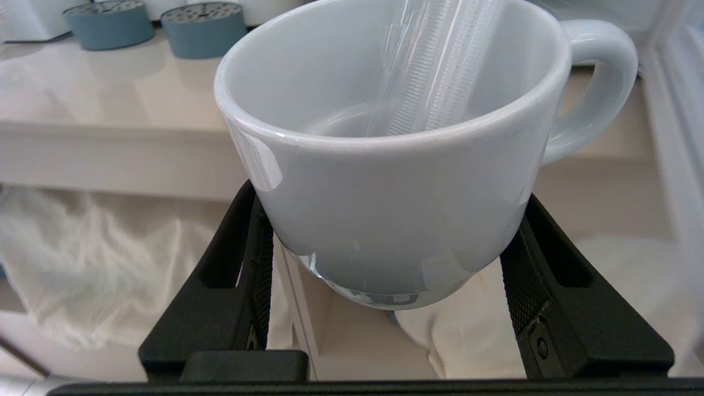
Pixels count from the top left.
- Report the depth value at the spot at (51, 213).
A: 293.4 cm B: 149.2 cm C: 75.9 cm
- C
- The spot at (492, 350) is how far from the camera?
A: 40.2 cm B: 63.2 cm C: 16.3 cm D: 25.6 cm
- B
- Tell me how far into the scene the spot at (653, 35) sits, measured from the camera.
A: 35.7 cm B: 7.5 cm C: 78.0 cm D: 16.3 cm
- A
